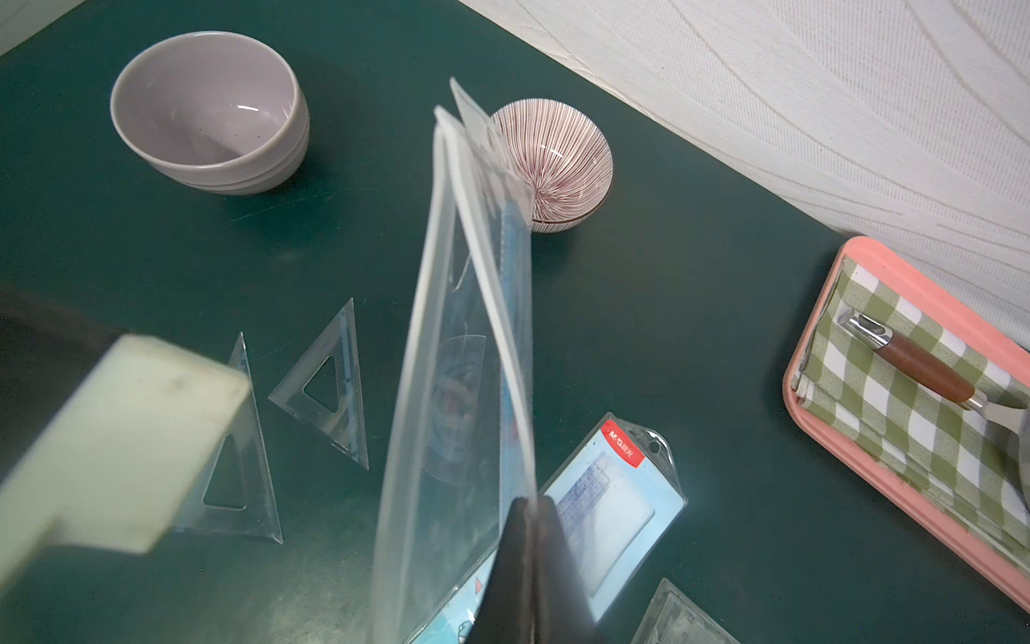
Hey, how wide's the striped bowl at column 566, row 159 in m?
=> about 0.080 metres
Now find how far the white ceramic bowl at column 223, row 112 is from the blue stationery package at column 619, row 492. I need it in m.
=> about 0.422 metres
